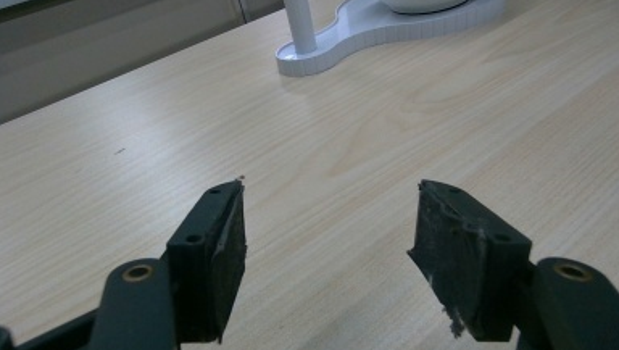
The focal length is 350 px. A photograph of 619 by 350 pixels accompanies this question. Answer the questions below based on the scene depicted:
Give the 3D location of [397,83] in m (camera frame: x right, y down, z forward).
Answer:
(0.065, -0.068, 0.261)

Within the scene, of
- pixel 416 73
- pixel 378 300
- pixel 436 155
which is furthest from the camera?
pixel 416 73

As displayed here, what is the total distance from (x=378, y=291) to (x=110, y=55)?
4.621ft

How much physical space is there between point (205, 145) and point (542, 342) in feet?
0.716

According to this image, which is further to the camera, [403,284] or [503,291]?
[403,284]

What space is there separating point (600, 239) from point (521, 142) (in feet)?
0.215

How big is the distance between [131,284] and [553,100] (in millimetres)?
236

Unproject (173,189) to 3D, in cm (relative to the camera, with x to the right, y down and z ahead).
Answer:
(-8.2, 0.9, 20.7)

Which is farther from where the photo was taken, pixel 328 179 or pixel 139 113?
pixel 139 113

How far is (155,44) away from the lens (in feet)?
4.303

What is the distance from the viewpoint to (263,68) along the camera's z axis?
13.31 inches

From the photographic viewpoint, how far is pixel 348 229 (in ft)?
0.516

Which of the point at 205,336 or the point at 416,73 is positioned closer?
the point at 205,336

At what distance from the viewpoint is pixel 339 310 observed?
12.7 centimetres

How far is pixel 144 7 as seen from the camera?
123.0cm

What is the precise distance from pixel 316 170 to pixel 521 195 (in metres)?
0.099

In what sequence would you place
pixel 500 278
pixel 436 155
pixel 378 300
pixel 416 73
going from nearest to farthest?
pixel 500 278 < pixel 378 300 < pixel 436 155 < pixel 416 73

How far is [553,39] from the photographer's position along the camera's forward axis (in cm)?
26.8

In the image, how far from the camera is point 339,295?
13.2cm

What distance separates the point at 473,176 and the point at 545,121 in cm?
6.3

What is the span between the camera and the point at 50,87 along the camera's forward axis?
1.168 m

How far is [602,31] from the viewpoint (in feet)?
0.867

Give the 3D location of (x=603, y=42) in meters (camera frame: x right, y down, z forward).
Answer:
(0.207, -0.093, 0.250)
